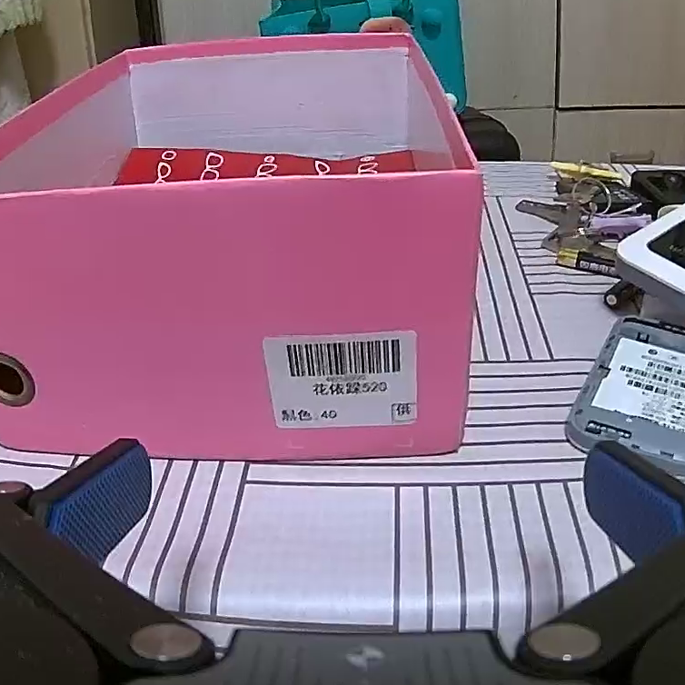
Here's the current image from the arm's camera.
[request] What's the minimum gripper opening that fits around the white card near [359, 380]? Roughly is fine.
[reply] roughly 5 cm
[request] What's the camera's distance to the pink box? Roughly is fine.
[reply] roughly 22 cm
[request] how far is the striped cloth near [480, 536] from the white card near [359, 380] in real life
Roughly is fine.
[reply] roughly 7 cm
